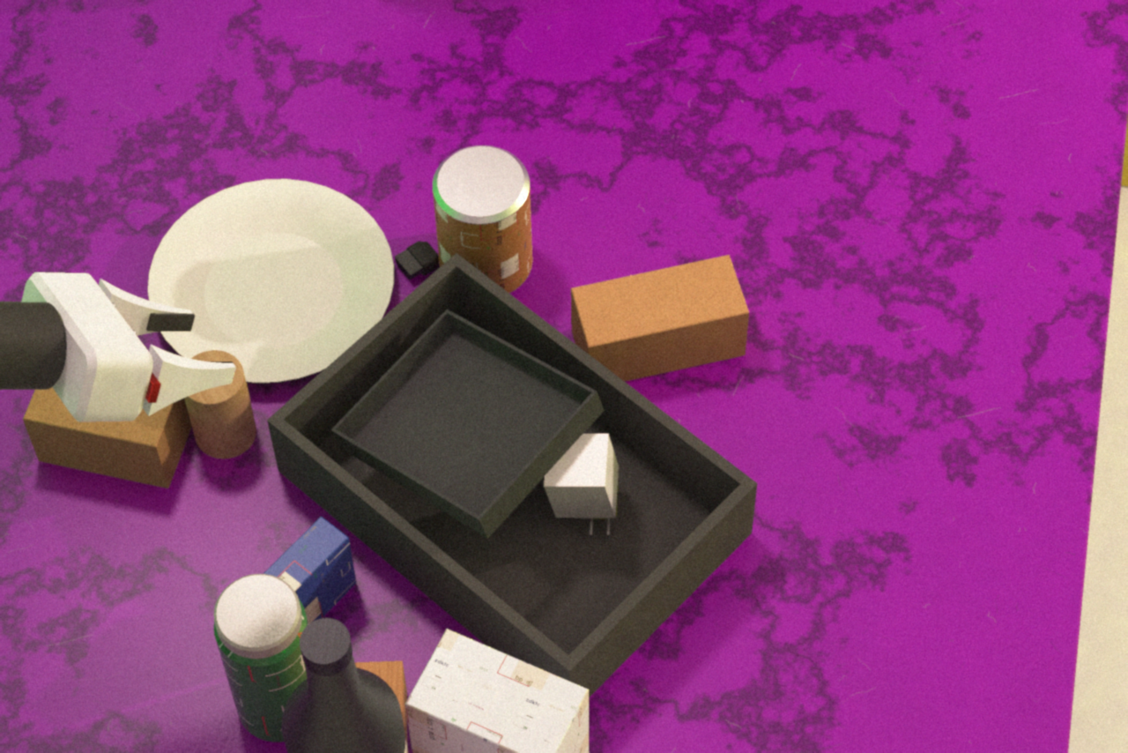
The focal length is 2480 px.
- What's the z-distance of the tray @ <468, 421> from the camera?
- Looks like 1.82m.
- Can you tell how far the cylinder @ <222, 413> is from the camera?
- Maybe 1.83m.
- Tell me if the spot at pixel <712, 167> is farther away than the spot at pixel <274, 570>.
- yes
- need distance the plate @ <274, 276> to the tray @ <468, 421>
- Just about 0.24m.
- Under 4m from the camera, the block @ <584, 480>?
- yes
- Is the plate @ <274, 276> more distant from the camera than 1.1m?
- yes
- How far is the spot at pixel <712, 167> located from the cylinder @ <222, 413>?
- 0.46m
